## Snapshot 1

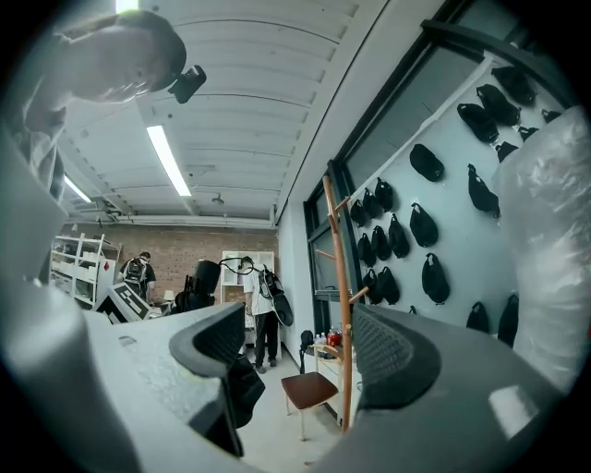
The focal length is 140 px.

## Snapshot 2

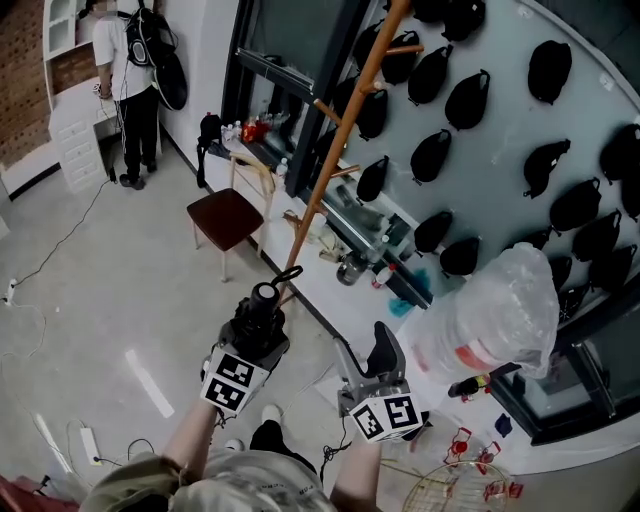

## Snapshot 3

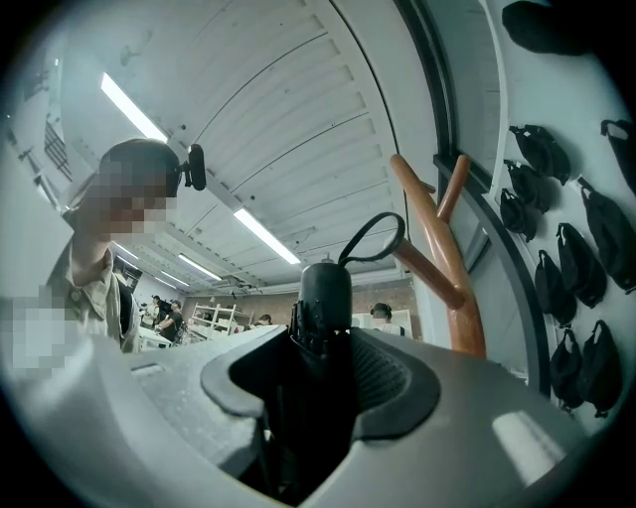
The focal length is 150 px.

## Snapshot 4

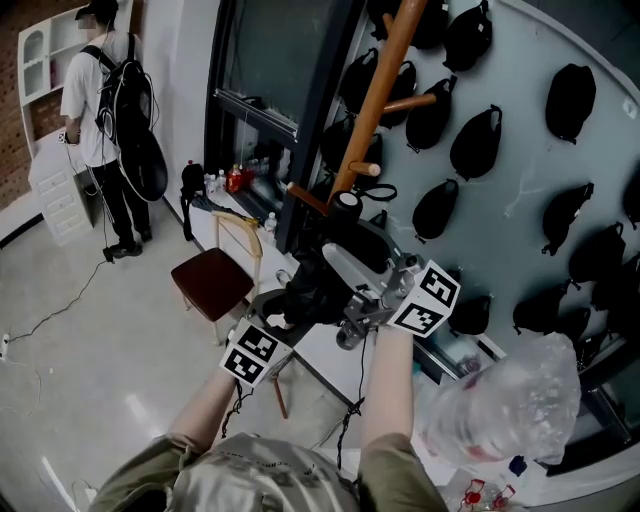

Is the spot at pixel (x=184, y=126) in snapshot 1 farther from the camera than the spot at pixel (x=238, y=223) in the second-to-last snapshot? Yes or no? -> no
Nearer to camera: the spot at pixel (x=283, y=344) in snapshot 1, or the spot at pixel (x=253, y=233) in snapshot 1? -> spot at pixel (x=283, y=344) in snapshot 1
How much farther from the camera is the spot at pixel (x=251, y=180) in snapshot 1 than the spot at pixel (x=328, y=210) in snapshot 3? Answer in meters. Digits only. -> 0.32
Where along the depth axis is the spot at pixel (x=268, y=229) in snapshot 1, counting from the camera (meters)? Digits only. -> 3.31
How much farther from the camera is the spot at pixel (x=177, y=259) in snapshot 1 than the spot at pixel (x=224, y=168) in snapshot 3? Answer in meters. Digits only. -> 1.04
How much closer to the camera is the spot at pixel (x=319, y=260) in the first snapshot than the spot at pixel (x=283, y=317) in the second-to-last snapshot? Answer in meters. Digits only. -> 1.43
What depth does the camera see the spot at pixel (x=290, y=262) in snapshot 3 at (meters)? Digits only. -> 2.37
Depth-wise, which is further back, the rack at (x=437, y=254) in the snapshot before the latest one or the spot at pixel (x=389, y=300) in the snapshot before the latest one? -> spot at pixel (x=389, y=300) in the snapshot before the latest one
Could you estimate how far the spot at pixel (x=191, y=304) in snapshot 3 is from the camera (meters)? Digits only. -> 5.36
